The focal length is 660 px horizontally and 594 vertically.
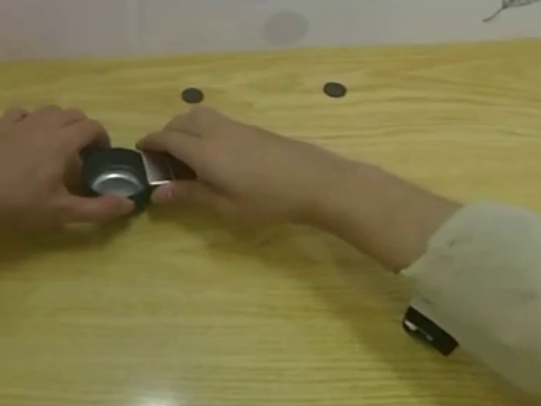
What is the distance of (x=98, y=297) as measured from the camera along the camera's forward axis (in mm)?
453

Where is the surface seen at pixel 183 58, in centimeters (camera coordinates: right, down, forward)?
(-7.7, -15.2, 62.9)

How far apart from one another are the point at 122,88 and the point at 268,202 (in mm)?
224

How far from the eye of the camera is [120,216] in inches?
18.62

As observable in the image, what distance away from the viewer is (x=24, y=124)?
432 mm

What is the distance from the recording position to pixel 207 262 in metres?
0.487

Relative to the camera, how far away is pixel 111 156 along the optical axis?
51.6 centimetres

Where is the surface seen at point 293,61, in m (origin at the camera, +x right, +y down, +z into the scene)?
(0.024, -0.147, 0.646)

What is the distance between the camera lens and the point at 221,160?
0.447 metres

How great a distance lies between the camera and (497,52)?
68.0 centimetres

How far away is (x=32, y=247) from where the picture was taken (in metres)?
0.467

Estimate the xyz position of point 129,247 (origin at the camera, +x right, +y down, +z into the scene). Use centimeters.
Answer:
(-9.9, 3.8, 48.3)

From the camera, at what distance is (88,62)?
23.70 inches
